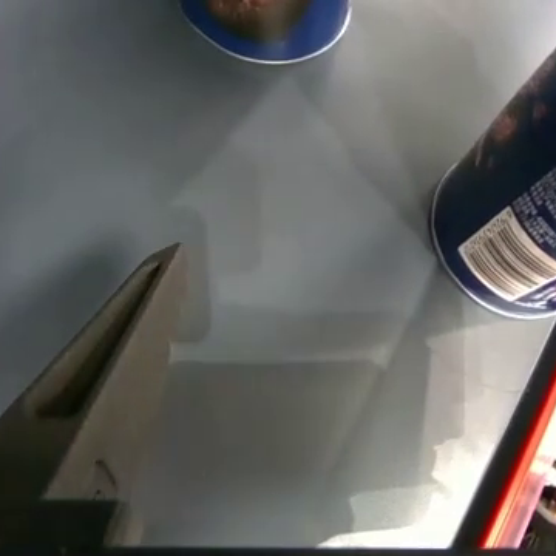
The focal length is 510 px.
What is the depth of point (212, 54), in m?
0.185
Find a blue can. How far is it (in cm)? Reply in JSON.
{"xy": [269, 31], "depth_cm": 17.8}
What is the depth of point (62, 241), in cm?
15.5
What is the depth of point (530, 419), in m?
0.168
